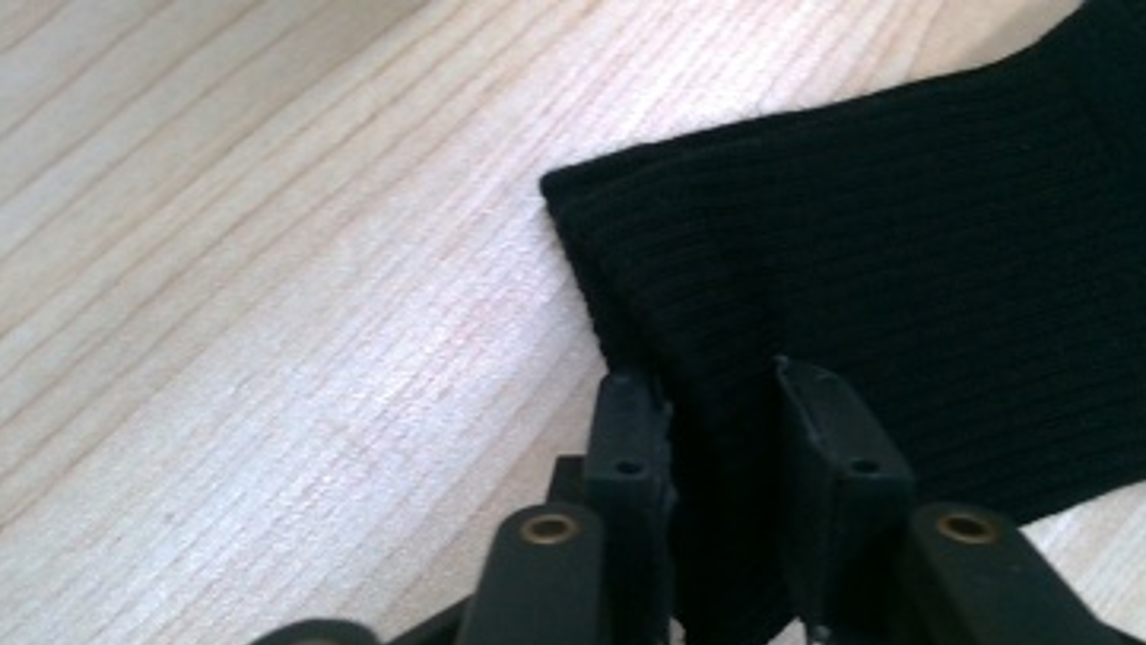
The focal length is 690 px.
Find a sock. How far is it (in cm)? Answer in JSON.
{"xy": [1014, 236], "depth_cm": 10.4}
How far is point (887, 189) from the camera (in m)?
0.10
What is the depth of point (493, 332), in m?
0.11
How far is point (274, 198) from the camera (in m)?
0.11
